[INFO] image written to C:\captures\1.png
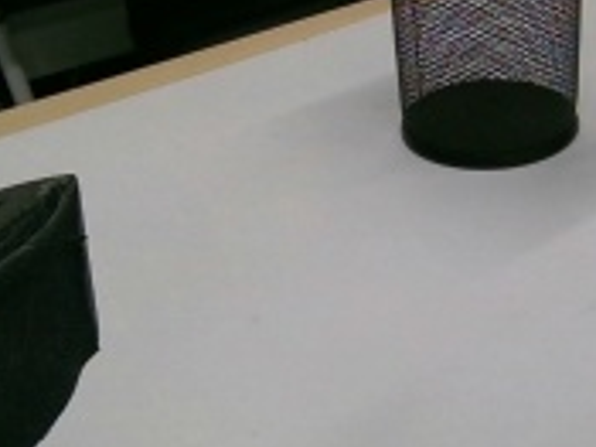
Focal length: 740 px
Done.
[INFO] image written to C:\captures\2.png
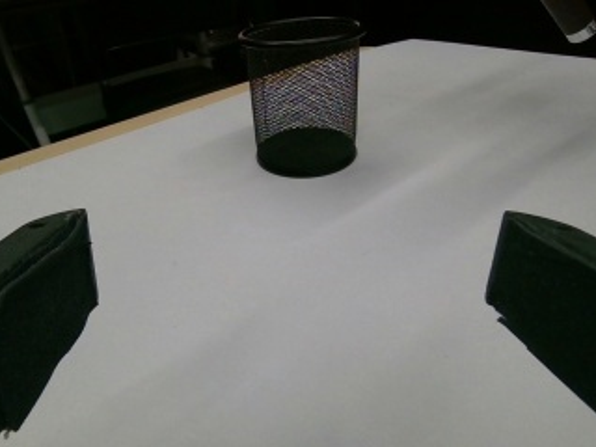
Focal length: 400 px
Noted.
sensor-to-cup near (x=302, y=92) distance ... 28 centimeters.
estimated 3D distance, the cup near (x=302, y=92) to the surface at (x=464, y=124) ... 19 centimeters.
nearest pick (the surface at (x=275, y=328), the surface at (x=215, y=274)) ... The surface at (x=275, y=328).
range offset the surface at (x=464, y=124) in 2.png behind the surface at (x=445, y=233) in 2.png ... 13 centimeters.
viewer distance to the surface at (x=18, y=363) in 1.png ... 8 centimeters.
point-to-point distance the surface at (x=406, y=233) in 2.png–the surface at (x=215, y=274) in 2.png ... 12 centimeters.
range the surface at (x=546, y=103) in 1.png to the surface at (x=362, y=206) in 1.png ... 9 centimeters.
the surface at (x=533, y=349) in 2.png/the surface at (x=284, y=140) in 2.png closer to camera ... The surface at (x=533, y=349) in 2.png.
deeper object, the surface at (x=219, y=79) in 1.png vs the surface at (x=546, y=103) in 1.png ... The surface at (x=219, y=79) in 1.png.
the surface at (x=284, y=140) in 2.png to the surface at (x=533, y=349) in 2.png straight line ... 24 centimeters.
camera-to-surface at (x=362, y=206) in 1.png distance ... 30 centimeters.
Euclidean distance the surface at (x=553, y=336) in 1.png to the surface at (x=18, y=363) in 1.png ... 18 centimeters.
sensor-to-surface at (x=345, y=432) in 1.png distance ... 21 centimeters.
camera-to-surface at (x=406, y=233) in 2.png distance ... 25 centimeters.
